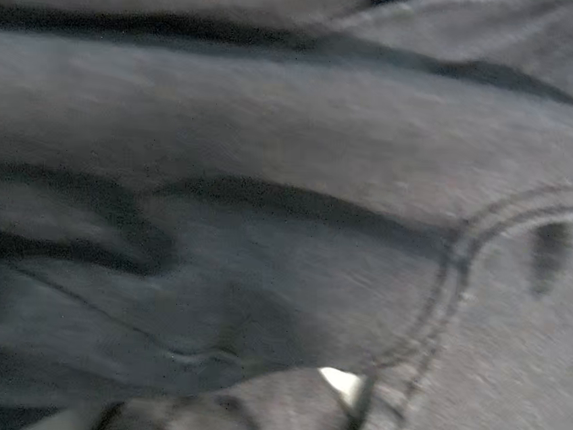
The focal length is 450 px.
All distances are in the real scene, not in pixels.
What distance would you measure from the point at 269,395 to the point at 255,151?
82 millimetres

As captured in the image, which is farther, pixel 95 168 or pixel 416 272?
pixel 416 272

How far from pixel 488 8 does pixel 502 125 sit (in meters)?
0.026

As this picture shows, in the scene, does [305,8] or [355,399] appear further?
[355,399]

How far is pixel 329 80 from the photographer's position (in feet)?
0.321

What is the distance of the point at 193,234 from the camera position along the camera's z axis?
0.334 ft

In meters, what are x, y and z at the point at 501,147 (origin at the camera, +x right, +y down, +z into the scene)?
(0.053, -0.015, 0.116)

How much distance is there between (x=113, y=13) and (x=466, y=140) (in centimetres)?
8.1

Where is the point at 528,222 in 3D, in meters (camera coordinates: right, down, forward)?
(0.065, 0.003, 0.124)

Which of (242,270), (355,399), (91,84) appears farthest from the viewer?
(355,399)

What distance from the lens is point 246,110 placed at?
9.4cm

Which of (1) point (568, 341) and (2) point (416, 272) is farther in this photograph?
(1) point (568, 341)

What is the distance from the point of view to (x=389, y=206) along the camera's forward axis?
115 mm

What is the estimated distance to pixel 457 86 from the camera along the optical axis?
0.362ft

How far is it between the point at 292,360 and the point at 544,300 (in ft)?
0.330

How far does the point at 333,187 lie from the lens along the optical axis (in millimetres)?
111

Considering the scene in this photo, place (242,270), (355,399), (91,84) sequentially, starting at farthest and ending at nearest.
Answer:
(355,399)
(242,270)
(91,84)

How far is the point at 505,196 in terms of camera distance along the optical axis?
0.120 m

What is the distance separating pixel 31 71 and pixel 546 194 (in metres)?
0.122

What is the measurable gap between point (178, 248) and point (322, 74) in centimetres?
4.6

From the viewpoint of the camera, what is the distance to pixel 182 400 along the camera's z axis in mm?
138

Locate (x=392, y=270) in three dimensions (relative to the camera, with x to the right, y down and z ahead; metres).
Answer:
(0.026, 0.014, 0.113)

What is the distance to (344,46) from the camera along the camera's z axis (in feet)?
0.351
